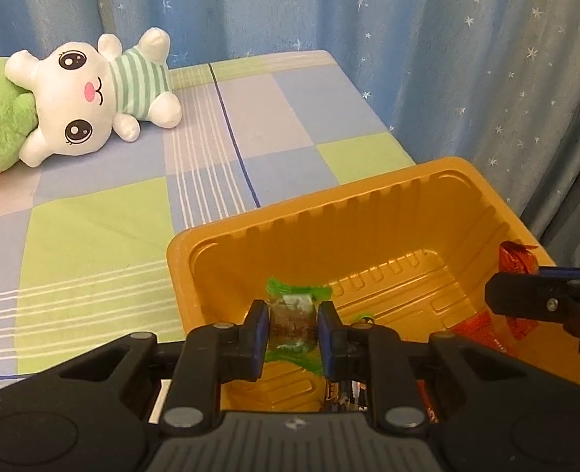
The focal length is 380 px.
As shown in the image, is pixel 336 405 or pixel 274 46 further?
pixel 274 46

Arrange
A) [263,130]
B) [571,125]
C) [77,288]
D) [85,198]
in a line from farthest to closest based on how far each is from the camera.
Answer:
1. [571,125]
2. [263,130]
3. [85,198]
4. [77,288]

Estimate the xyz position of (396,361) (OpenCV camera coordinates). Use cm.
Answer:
(2.5, 2.9, 8.2)

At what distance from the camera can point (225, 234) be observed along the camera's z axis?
0.707 feet

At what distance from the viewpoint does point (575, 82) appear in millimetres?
735

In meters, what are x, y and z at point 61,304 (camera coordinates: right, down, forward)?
(-0.180, 0.056, 0.257)

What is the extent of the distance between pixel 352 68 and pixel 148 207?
54.6 cm

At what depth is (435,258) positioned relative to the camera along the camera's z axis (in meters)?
0.281

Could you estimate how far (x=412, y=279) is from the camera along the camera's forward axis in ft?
0.888

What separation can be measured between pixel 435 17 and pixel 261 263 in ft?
2.092

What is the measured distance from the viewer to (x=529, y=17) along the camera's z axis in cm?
67.6

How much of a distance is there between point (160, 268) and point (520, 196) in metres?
1.177

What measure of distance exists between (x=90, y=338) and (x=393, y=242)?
232mm

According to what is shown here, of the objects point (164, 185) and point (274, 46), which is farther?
point (274, 46)

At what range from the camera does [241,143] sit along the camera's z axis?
37.5 cm

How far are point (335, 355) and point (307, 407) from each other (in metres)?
0.137

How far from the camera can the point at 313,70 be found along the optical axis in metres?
0.482

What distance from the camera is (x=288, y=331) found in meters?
0.144

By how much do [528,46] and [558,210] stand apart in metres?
0.578

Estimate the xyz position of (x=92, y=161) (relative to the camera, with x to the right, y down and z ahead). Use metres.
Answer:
(-0.212, -0.077, 0.361)

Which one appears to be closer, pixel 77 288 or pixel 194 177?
pixel 77 288

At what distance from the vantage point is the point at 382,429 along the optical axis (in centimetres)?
5.9

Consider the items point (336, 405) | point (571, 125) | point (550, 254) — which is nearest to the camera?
point (336, 405)
